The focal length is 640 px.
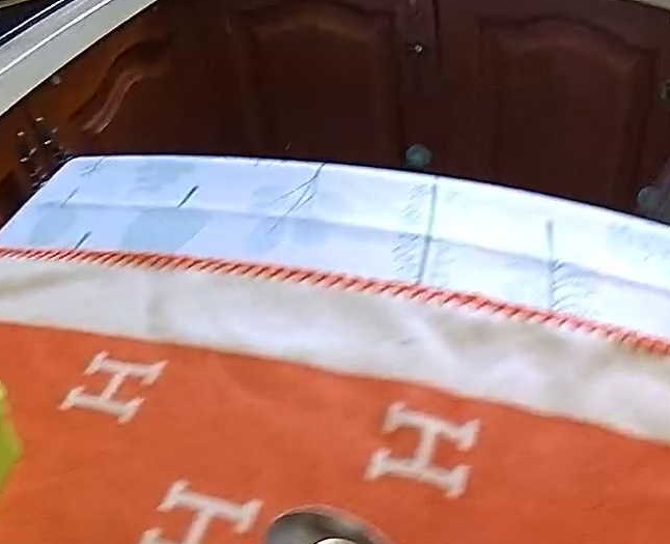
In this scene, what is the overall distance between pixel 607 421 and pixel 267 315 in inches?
7.87

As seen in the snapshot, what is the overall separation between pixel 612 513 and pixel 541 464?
0.140 feet

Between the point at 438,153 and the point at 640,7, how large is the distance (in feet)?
1.30

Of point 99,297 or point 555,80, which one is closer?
point 99,297

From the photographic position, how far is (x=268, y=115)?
1.01m

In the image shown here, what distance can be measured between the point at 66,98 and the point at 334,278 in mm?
443

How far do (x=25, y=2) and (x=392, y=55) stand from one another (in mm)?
513

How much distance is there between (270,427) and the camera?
308mm

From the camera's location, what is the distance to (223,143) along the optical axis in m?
1.06

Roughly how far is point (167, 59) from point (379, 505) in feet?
2.49

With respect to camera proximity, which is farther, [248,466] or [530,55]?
[530,55]

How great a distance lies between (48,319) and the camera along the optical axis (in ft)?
1.25

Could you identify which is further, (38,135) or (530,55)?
(530,55)

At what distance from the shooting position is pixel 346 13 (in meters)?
0.86

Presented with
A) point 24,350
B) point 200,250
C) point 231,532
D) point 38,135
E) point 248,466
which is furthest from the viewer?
point 38,135

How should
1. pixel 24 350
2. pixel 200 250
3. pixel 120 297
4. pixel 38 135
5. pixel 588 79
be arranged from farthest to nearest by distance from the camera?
pixel 588 79, pixel 38 135, pixel 200 250, pixel 120 297, pixel 24 350

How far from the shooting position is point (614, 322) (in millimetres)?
365

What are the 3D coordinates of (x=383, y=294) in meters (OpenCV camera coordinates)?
(0.029, 0.013, 0.378)

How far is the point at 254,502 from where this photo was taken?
27.5 centimetres

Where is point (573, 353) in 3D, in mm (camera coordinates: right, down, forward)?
(135, 38, 340)

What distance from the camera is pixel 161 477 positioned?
28.8 centimetres

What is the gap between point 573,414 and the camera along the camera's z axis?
308 mm

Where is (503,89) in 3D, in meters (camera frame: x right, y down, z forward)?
(0.247, -0.271, 0.873)
